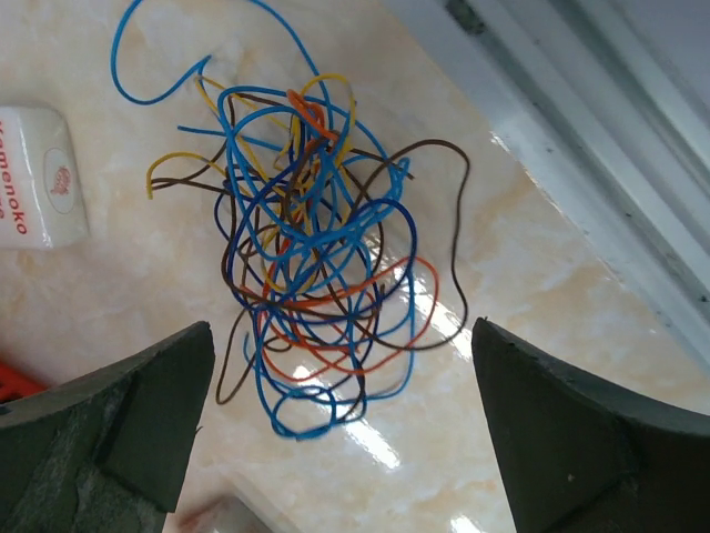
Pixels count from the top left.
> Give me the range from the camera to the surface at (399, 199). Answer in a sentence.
The range from the camera to the surface at (399, 199) is 203 mm.
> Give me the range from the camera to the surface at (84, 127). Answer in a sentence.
The range from the camera to the surface at (84, 127) is 222 mm.
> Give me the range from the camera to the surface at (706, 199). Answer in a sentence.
The range from the camera to the surface at (706, 199) is 185 mm.
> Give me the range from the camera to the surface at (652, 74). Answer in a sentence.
The range from the camera to the surface at (652, 74) is 175 mm.
